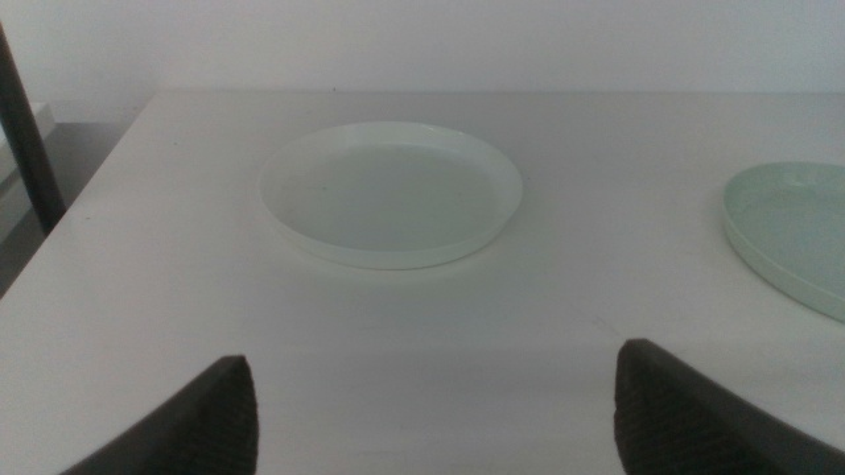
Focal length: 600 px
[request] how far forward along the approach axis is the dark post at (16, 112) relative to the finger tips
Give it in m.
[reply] about 0.265 metres
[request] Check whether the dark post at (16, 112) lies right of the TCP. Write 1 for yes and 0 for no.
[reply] 0
